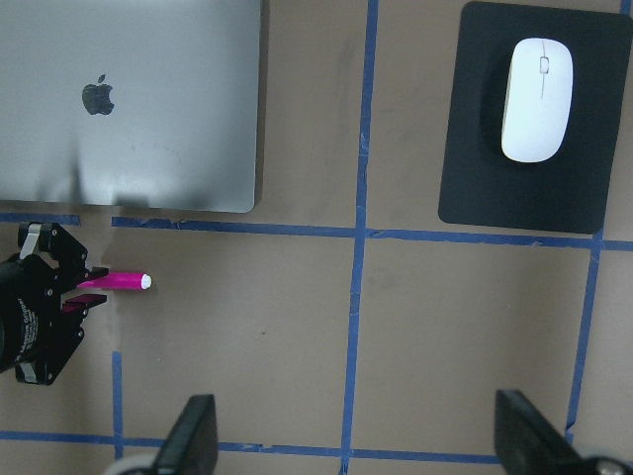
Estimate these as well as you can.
- The mouse at (541, 64): how do the jaws need to move on all three axes to get there in mm? A rough figure will do. Don't use digits.
- right by one hundred eighty-nine millimetres, then up by one hundred eighty-five millimetres, then forward by two hundred seventy-eight millimetres
